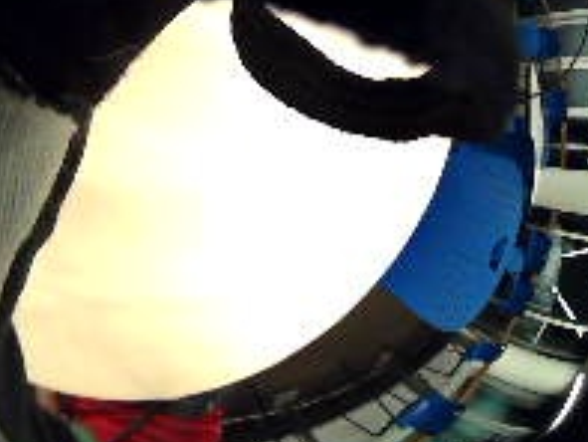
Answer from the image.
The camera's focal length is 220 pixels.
Q1. I want to know how far point column 108, row 297 is from the camera. Roughly is fine.
A1. 13 cm.

Q2. Tell me how far into the scene point column 67, row 243 sits, measured from the camera. Roughly is fine.
A2. 10 cm.

Q3. Which lies at the greater depth: point column 222, row 228 or point column 141, row 216?
A3. Point column 222, row 228.

Q4. How far off is point column 108, row 201 from whoever took this picture? Roughly is fine.
A4. 11 cm.

Q5. So how far away from us is point column 91, row 321 in this picture? Roughly is fine.
A5. 13 cm.

Q6. Checking: how far is point column 299, row 255 from my camera right now? Roughly is fine.
A6. 20 cm.

Q7. How far is point column 108, row 297 away from point column 91, row 321? Roughly is fine.
A7. 4 cm.

